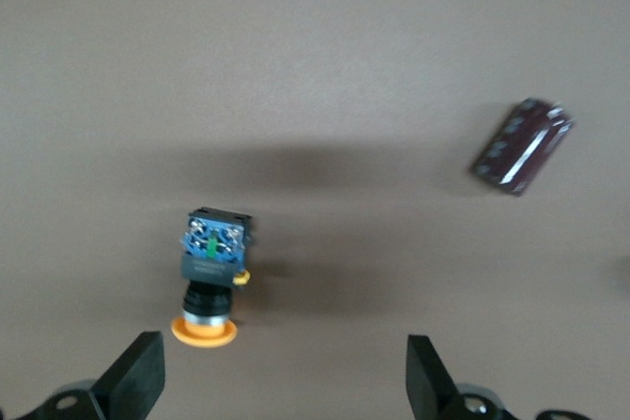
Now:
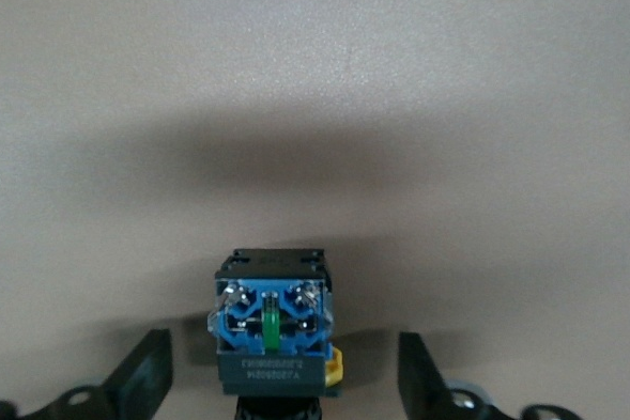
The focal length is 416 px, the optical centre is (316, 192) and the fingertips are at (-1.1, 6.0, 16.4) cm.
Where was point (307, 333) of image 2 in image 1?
[229, 253]
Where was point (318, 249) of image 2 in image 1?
[249, 214]
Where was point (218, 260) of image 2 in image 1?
[192, 209]
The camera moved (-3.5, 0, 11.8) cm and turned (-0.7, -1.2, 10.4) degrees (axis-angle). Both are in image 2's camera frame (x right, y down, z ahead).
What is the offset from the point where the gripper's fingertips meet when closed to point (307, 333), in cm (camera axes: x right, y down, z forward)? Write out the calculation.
In image 1: (229, 253)
Lens distortion: small
With the camera's turn undone = (229, 253) rotated by (0.7, 1.2, -10.4) degrees = (250, 261)
Disparity in y = 261 − 333 = -72 px
Pixels from centre = 261 − 192 = 69 px
Depth = (focal length × move down − pixels from centre × move ahead) ÷ disparity = (416 × 0 − 69 × 11.8) ÷ (-72) = (0 − 814.2) ÷ (-72) = -814.2 ÷ (-72) = 11.3 cm
Right of the camera = (x − centre x) × depth ÷ focal length = (307 − 316) × 11.3 ÷ 416 = -0.2 cm
Down from the camera = (y − centre y) × depth ÷ focal length = (333 − 192) × 11.3 ÷ 416 = 3.8 cm
Offset = (right, down, depth) − fingertips = (-0.2, 3.8, 11.3) − (-1.1, 6.0, 16.4) = (0.9, -2.2, -5.1) cm
Between the fingers? no
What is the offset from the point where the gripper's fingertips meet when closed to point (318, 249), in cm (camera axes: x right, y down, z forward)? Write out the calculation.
In image 1: (249, 214)
Lens distortion: small
With the camera's turn undone = (249, 214) rotated by (0.7, 1.2, -10.4) degrees = (262, 220)
Disparity in x = 262 − 318 = -56 px
Pixels from centre = 262 − 316 = -54 px
Depth = (focal length × move right − pixels from centre × move ahead) ÷ disparity = (416 × (-3.5) − (-54) × 11.8) ÷ (-56) = (-1456 − (-637.2)) ÷ (-56) = -818.8 ÷ (-56) = 14.6 cm
Right of the camera = (x − centre x) × depth ÷ focal length = (318 − 316) × 14.6 ÷ 416 = 0.1 cm
Down from the camera = (y − centre y) × depth ÷ focal length = (249 − 192) × 14.6 ÷ 416 = 2.0 cm
Offset = (right, down, depth) − fingertips = (0.1, 2.0, 14.6) − (-1.1, 6.0, 16.4) = (1.2, -4.0, -1.8) cm
Between the fingers? no
